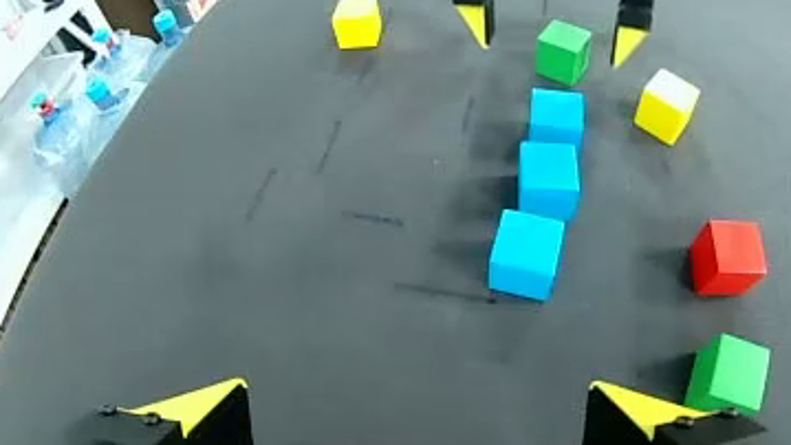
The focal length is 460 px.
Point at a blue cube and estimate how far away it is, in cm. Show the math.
Location: (523, 263)
Opposite edges: (516, 293), (534, 216)
Size in pixels = sqrt((534 - 516)**2 + (293 - 216)**2) = 79 px
Actual size ~ 3.7 cm
Depth = focal length * actual size / size in pixels = 460 * 3.7 / 79 = 21.5 cm
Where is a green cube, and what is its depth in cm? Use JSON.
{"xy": [730, 368], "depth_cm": 16.0}
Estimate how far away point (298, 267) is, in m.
0.249
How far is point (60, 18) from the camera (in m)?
1.045
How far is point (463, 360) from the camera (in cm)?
21.1
